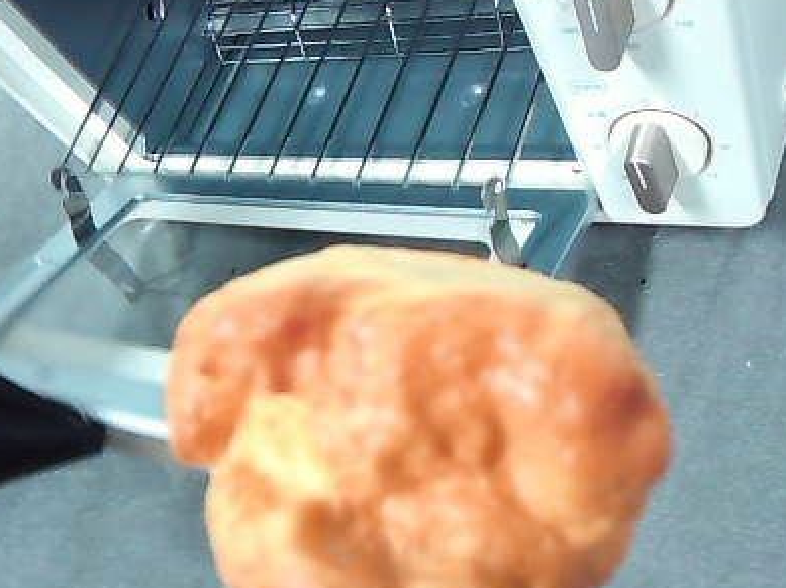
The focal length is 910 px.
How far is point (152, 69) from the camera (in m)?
0.511
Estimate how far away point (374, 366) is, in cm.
8.2
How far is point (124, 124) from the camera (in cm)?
49.0
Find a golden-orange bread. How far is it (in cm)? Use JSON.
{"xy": [431, 437], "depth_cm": 8.1}
